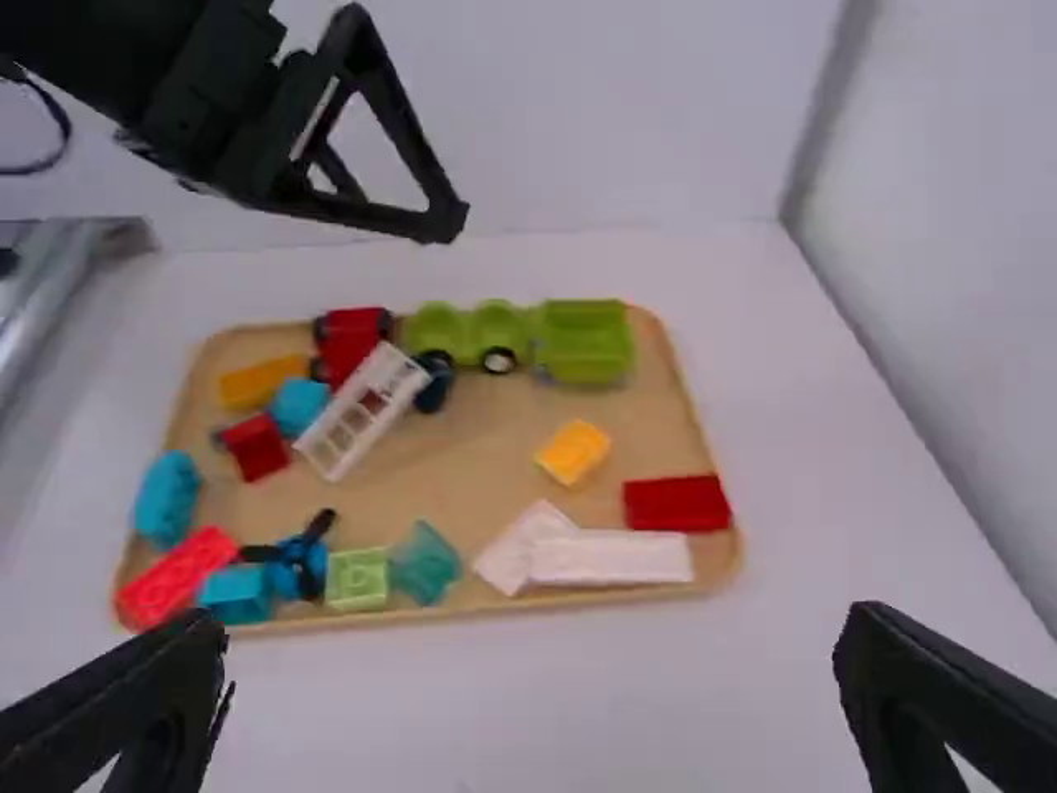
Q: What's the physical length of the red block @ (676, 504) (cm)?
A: I'd put the red block @ (676, 504) at 6.7 centimetres.
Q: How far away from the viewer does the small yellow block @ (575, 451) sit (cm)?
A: Around 43.9 centimetres.
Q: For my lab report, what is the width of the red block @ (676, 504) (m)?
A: I'd say 0.036 metres.
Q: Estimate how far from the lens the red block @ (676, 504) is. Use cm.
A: Estimated at 40.9 centimetres.
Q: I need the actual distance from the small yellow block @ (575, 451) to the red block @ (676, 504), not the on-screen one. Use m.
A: Looks like 0.075 metres.
